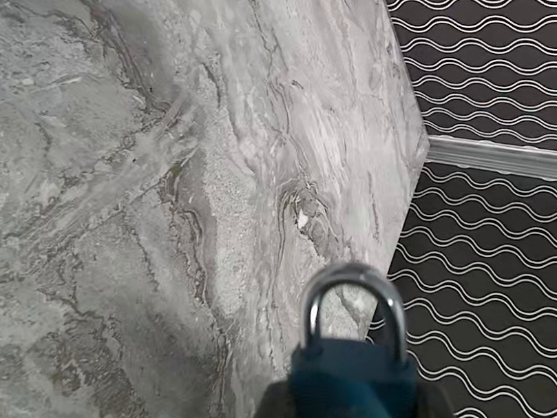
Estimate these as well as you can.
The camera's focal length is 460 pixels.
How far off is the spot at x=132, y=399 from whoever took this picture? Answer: ~0.402 m
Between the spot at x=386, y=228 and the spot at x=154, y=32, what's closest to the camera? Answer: the spot at x=154, y=32
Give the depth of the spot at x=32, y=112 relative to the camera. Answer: ~0.292 m
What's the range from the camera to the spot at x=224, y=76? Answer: ~0.400 m
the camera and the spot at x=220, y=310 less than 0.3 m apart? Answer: nope
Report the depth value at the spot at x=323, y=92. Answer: ~0.527 m
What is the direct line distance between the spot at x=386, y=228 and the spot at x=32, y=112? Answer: ~0.559 m
